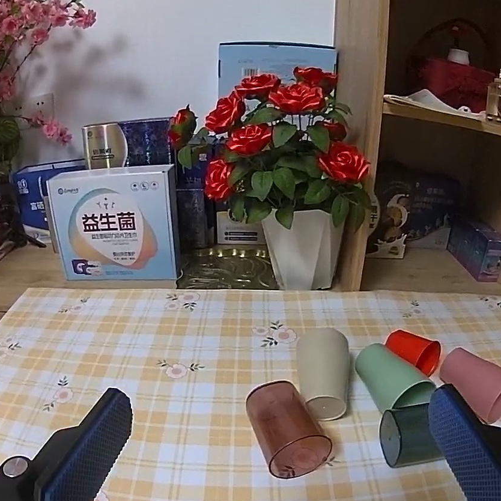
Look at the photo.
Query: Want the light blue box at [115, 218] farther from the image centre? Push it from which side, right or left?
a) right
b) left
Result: a
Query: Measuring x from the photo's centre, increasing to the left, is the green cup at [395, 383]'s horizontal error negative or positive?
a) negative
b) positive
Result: a
